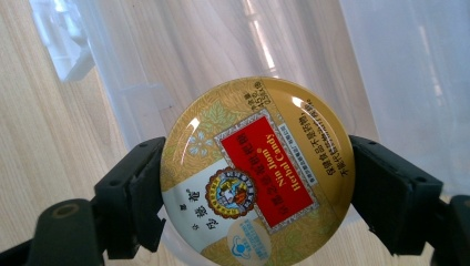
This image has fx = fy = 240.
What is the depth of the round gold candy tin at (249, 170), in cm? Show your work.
Physical size ≈ 6.6 cm
Edge pixels: (161, 170), (354, 170)
Size in the image = 354 - 161 = 193 px
Distance = focal length * physical size / size in the image = 240 * 6.6 / 193 = 8.2 cm
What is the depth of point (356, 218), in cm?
24.1
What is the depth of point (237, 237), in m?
0.08
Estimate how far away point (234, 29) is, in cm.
21.7
